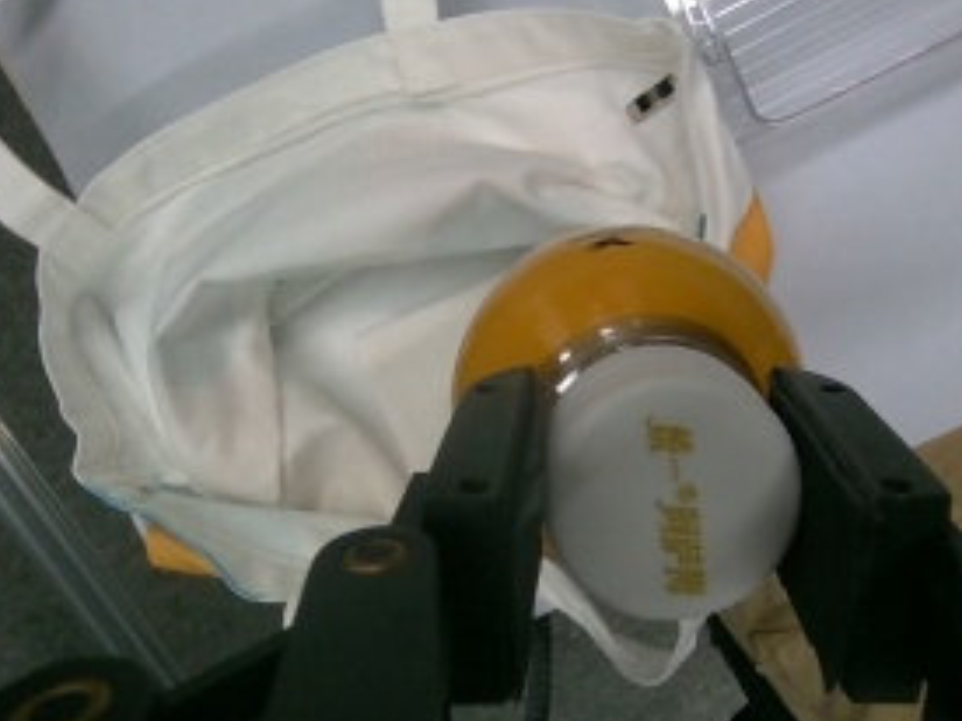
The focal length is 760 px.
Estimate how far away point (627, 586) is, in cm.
9.1
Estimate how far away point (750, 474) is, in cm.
8.9
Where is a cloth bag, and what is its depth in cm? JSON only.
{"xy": [274, 257], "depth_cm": 30.1}
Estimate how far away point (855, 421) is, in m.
0.09
